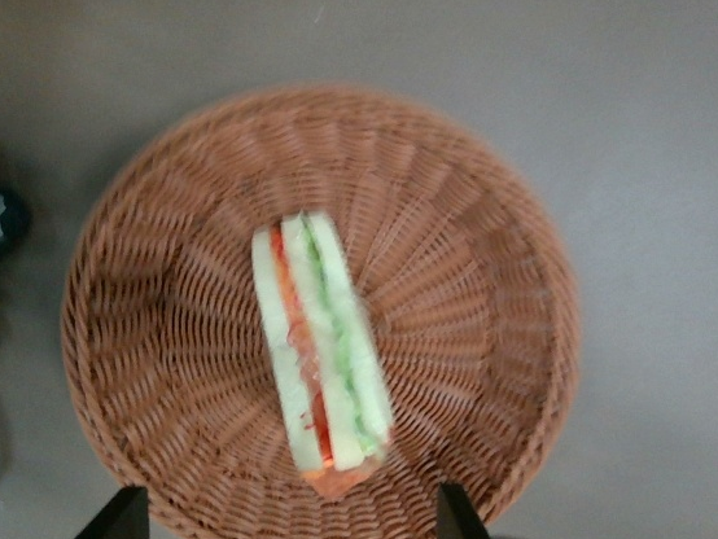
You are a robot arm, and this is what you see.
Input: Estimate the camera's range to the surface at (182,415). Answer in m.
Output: 0.311 meters
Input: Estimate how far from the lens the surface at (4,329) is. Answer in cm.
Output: 32.7 centimeters
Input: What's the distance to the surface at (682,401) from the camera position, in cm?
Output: 34.3 centimeters
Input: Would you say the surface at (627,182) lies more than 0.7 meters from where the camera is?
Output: no
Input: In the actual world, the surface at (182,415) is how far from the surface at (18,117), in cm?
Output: 20.6 centimeters
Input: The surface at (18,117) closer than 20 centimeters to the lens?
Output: no
